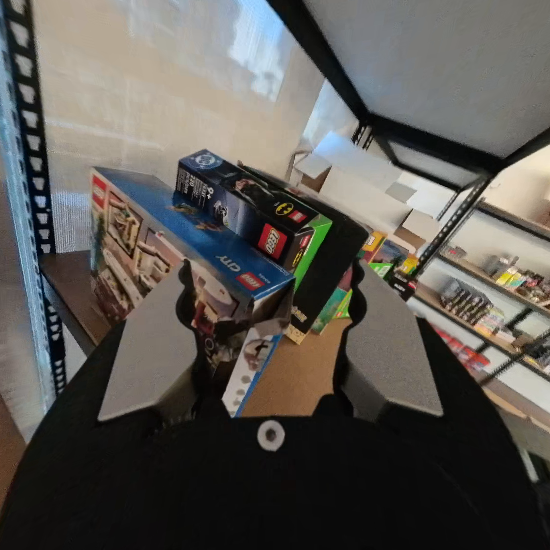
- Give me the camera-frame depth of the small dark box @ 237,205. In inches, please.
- It's 10.2 in away.
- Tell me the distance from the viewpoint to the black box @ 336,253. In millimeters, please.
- 403 mm, roughly.
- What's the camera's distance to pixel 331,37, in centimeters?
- 61.1 cm.
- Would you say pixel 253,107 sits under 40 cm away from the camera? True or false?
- false
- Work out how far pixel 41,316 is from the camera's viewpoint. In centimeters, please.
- Close to 47.1 cm.
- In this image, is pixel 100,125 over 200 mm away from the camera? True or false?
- true
